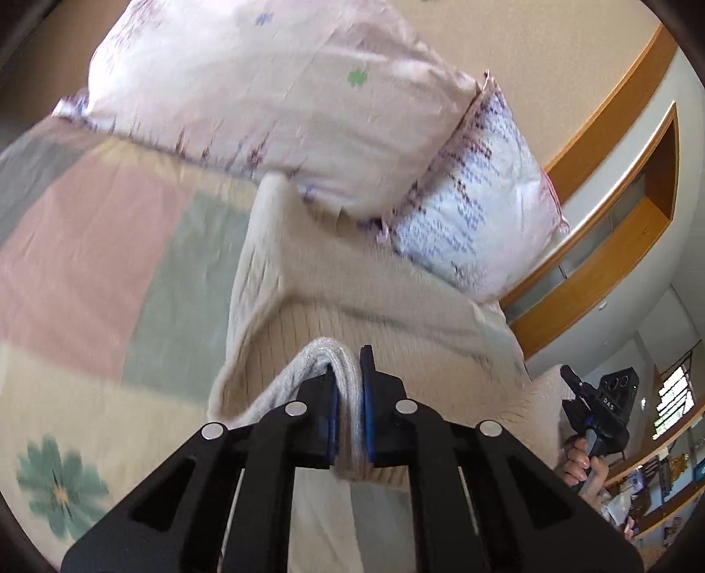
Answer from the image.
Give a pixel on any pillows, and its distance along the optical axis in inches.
(273, 88), 9.7 inches
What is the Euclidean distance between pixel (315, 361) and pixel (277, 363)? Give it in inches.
Around 4.4 inches.
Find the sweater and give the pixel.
(353, 318)
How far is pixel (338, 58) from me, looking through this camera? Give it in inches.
Around 9.5 inches.
